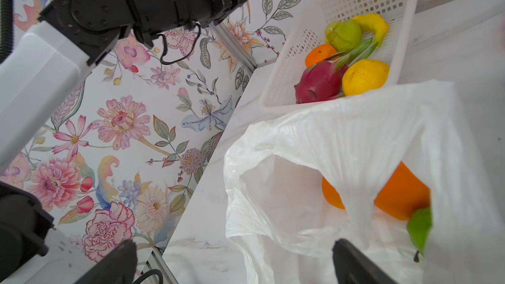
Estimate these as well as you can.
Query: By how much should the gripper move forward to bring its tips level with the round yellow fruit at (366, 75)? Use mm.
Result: About 287 millimeters.
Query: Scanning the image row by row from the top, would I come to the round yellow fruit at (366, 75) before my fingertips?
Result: Yes.
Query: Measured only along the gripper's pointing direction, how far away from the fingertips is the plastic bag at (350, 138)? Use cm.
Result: About 8.3 centimeters.
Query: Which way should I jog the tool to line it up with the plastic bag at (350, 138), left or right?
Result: Right.
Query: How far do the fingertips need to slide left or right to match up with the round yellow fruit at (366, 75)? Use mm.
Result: Right 232 millimeters.
